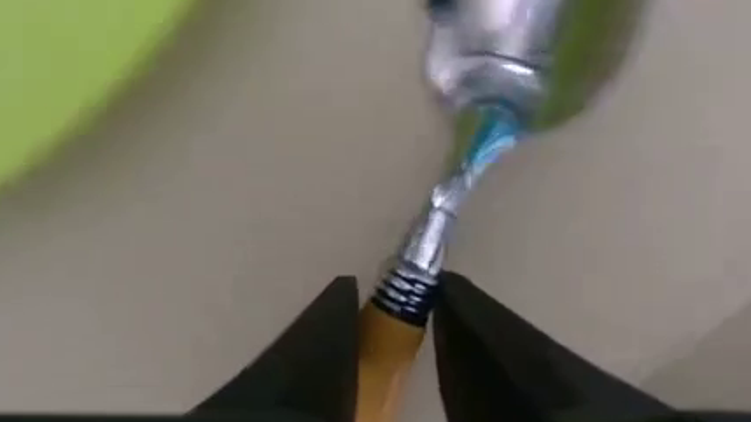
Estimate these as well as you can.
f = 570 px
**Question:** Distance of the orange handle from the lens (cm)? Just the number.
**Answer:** 10

